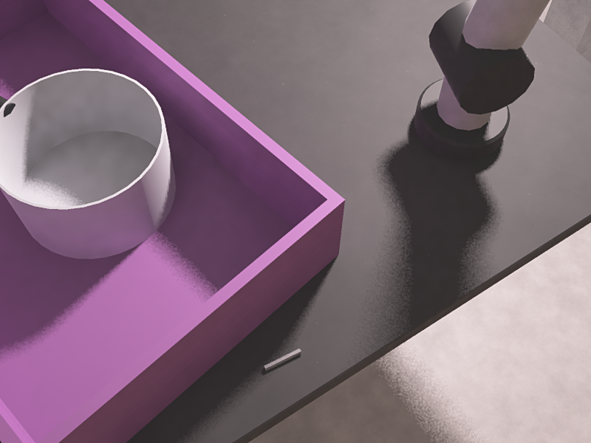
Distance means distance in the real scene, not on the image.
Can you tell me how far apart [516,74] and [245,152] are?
12.76 inches

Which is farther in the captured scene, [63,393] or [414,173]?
[414,173]

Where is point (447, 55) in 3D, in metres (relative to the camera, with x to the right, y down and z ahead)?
(0.178, -0.194, 0.851)

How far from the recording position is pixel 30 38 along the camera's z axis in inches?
41.52

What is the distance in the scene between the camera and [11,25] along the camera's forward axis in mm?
1050

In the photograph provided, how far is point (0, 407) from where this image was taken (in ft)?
2.292

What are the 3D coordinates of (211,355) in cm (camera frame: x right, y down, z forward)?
(-9.0, 14.3, 77.6)

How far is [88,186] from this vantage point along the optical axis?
3.000 feet

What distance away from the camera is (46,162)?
0.934m

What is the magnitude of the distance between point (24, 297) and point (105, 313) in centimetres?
9.8

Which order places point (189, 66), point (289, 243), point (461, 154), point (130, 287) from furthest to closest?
point (189, 66)
point (461, 154)
point (130, 287)
point (289, 243)

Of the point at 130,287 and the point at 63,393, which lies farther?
the point at 130,287

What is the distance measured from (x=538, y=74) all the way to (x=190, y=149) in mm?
499

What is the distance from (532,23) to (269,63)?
384mm

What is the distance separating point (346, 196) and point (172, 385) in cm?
32.4

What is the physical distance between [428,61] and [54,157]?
1.744ft

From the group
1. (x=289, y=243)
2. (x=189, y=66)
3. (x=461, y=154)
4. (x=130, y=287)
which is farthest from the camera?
(x=189, y=66)

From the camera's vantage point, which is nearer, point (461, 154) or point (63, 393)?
point (63, 393)

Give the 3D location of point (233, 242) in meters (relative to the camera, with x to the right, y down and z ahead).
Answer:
(-0.075, 0.025, 0.877)

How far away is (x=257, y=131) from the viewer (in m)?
0.818

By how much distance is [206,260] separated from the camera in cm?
86.4

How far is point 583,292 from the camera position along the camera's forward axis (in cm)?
178.5

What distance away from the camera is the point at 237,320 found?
0.766m
